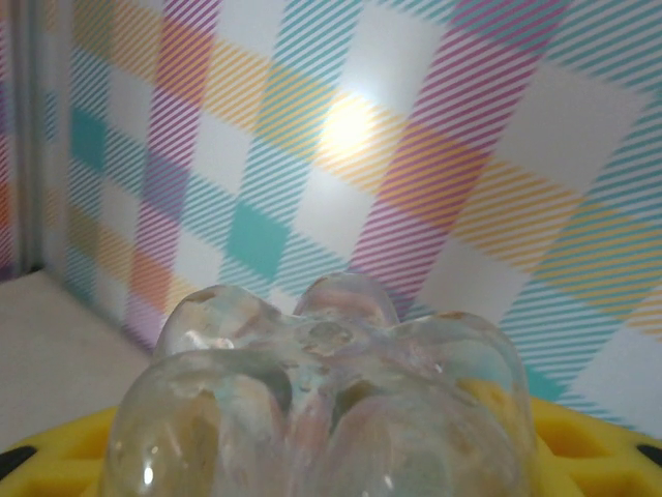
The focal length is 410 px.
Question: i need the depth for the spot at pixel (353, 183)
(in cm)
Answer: 45.5 cm from the camera.

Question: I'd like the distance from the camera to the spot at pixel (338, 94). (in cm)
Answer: It's roughly 43.4 cm from the lens.

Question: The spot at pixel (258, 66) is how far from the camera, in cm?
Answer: I'd say 46.9 cm.

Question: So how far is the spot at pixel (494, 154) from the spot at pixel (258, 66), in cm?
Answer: 28.2 cm or so.

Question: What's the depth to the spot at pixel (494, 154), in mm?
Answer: Looks like 379 mm.

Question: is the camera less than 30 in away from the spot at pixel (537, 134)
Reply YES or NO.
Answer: YES

